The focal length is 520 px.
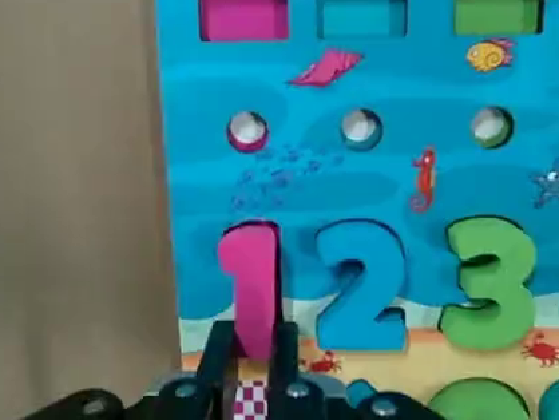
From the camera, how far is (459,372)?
0.16 m

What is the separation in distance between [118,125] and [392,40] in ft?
0.27

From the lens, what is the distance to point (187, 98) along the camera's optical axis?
5.55 inches

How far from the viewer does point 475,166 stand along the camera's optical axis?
14.3 centimetres

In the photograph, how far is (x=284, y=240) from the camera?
15.0 cm

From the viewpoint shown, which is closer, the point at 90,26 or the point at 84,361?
the point at 90,26

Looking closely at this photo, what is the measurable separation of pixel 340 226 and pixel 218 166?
3.8 cm

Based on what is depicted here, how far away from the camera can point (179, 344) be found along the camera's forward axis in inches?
6.65

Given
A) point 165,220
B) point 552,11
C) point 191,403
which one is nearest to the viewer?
point 191,403

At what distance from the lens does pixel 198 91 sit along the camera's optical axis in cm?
14.0

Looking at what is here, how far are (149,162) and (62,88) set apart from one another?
0.108 feet

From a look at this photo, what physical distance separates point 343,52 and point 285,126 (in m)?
0.03

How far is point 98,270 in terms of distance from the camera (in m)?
0.16

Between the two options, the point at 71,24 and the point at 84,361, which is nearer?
the point at 71,24

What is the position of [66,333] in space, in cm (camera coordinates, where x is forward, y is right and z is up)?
(17.0, -6.9, -4.0)

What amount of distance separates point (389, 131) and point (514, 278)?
0.05 m

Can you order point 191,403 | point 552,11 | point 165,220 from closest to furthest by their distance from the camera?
point 191,403 < point 552,11 < point 165,220

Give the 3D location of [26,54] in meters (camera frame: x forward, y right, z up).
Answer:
(0.148, -0.073, 0.045)

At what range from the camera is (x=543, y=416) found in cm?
16.0

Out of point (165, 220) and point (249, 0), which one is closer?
point (249, 0)

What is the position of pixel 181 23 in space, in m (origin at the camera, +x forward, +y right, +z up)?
(0.136, -0.026, 0.050)

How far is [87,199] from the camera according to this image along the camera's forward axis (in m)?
0.16

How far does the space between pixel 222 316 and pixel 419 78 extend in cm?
8.9
